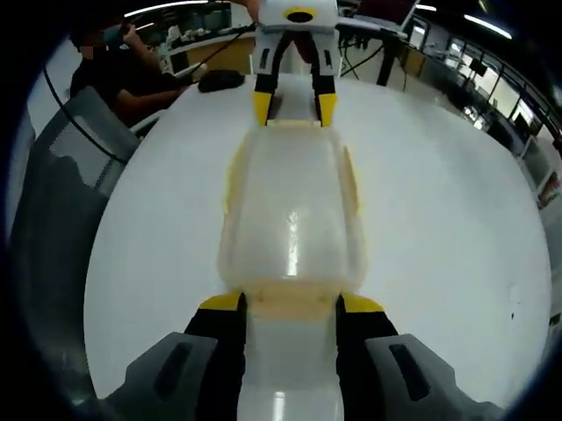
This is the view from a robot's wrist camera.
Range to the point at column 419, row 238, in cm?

14.4cm

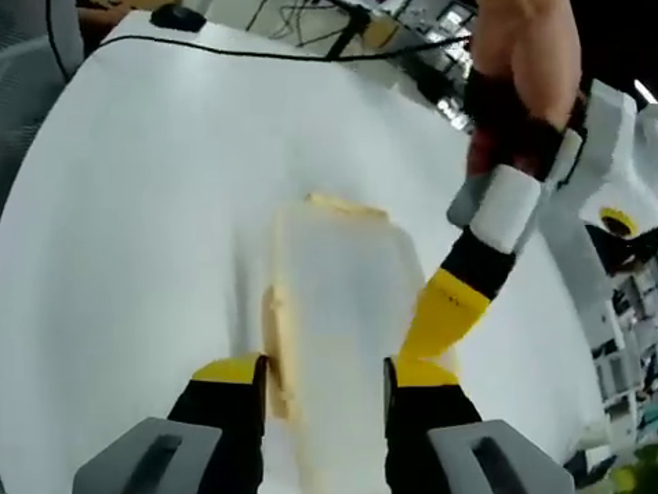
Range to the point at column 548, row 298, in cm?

53.8cm

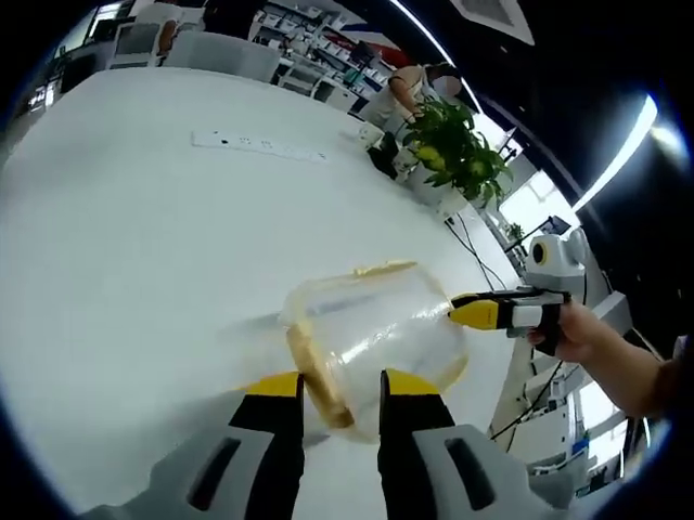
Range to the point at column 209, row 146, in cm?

25.7cm

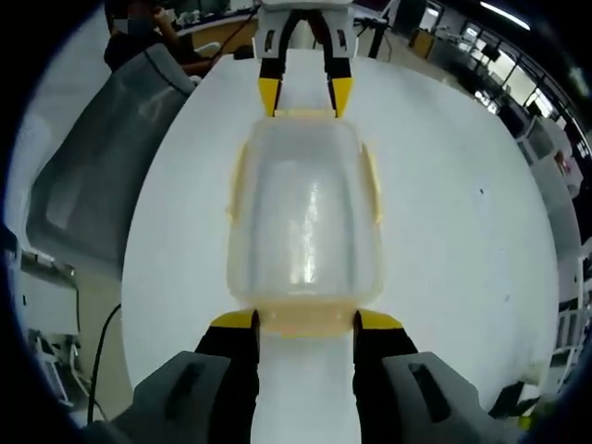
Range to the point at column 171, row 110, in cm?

28.8cm

